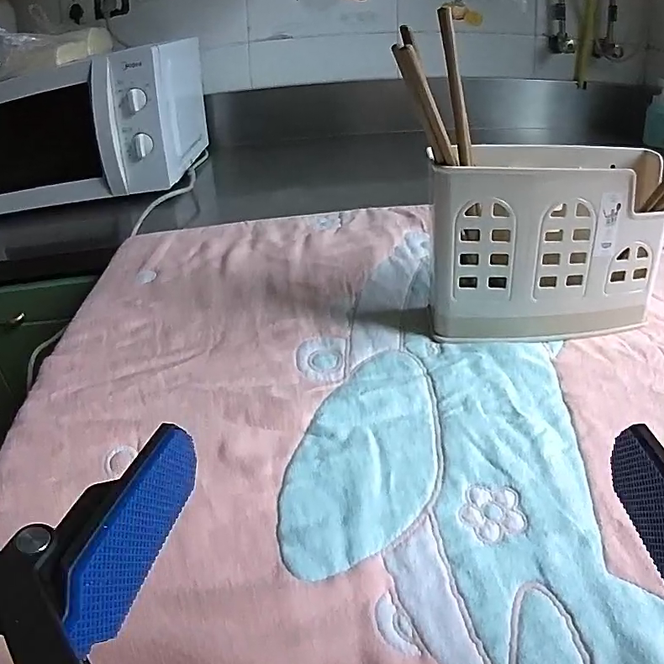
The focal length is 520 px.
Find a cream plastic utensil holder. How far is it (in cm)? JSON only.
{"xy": [545, 249], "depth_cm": 37.6}
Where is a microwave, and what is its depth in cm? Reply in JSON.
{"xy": [115, 123], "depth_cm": 70.9}
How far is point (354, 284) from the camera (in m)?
0.498
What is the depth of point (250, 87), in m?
1.070
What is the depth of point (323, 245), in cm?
57.7
